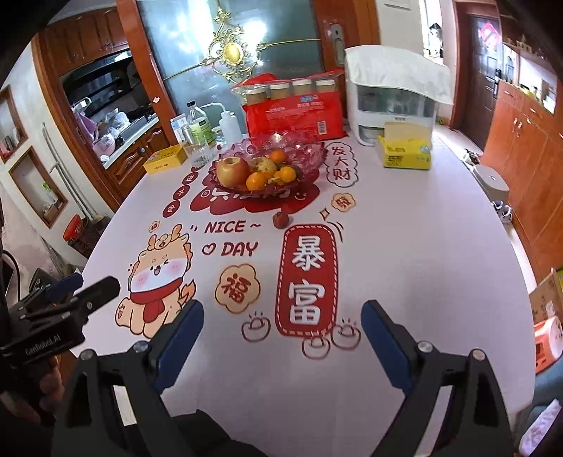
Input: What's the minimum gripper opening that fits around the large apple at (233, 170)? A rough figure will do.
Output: Roughly 7 cm.
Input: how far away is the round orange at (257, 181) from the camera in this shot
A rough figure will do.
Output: Roughly 39 cm.
